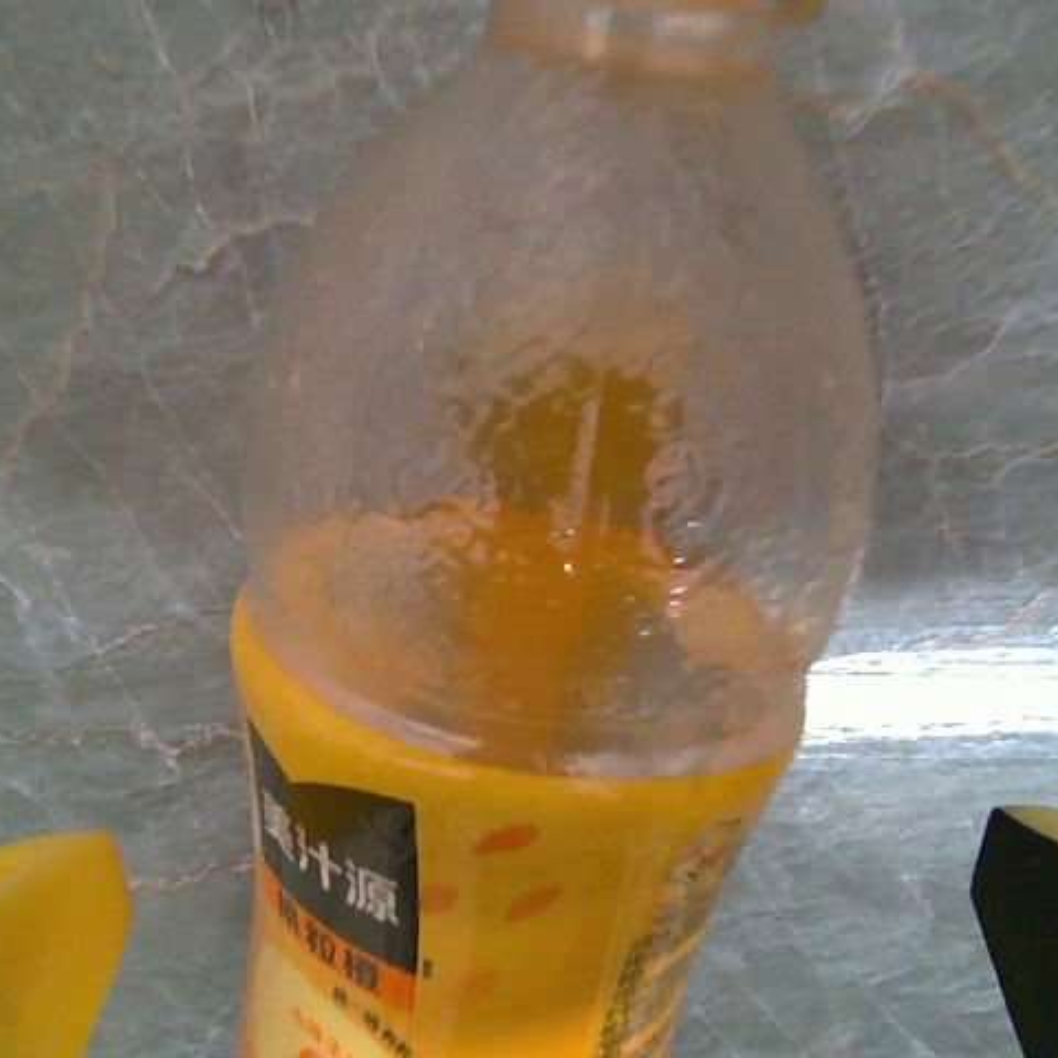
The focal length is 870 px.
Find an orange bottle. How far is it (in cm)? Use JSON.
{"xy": [563, 408], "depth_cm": 10.8}
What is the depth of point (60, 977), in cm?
8.4
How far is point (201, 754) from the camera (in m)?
0.152
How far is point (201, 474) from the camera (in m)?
0.134
